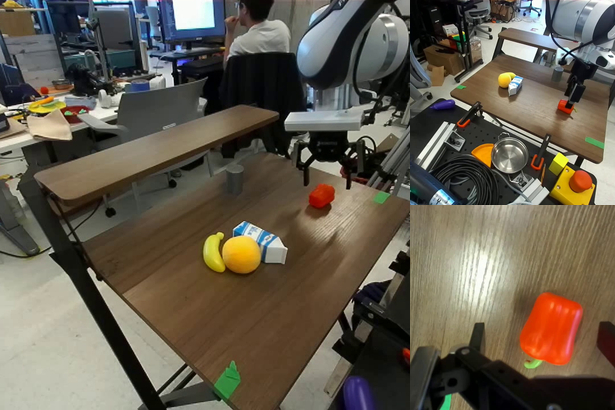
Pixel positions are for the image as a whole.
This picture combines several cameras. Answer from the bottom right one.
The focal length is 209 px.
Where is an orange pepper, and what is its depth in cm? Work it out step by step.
Pixel: (550, 330)
Endpoints: (523, 326), (574, 339)
Size in the image = √((574 − 523)² + (339 − 326)²) = 53 px
Physical size ≈ 4.3 cm
Distance = focal length × physical size ÷ size in the image = 209 × 4.3 ÷ 53 = 17.0 cm
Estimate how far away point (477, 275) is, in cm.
21.8
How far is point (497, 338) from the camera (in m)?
0.233
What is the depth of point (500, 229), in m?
0.204
